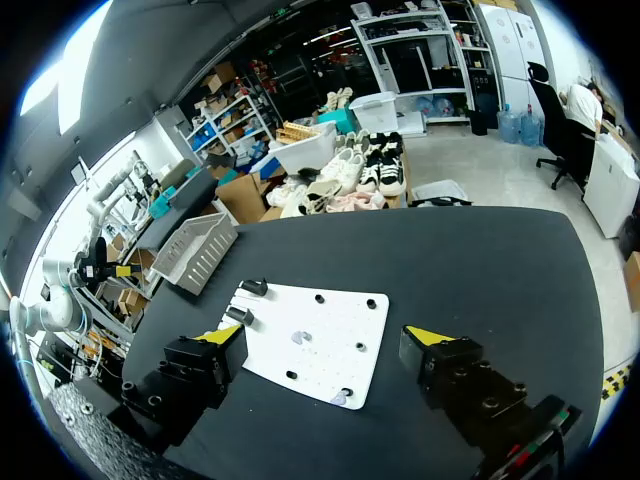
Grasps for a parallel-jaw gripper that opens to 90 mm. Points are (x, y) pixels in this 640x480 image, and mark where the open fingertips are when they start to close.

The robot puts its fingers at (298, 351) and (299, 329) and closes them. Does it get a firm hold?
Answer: Yes

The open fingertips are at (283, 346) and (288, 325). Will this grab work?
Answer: No

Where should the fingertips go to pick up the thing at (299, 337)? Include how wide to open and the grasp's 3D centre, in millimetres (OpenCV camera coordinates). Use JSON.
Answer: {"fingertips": [[303, 327], [303, 352]], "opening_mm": 39, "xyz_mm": [-30, 124, 278]}

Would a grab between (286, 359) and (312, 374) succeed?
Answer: No

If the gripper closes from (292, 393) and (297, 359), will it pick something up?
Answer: Yes

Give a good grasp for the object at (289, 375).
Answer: [[292, 386], [296, 365]]

